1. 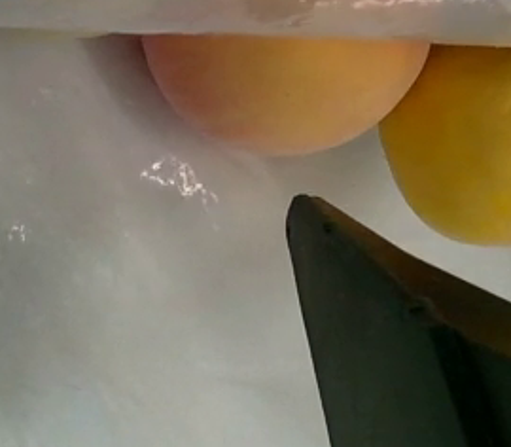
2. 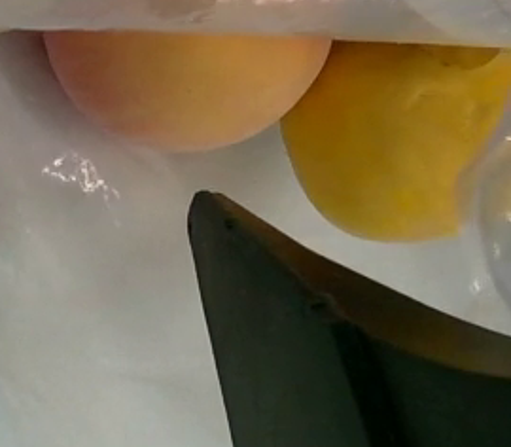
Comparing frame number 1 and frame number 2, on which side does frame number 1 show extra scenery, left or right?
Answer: left
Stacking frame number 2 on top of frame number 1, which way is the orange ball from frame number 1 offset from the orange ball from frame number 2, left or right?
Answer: right
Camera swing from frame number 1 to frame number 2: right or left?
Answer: right
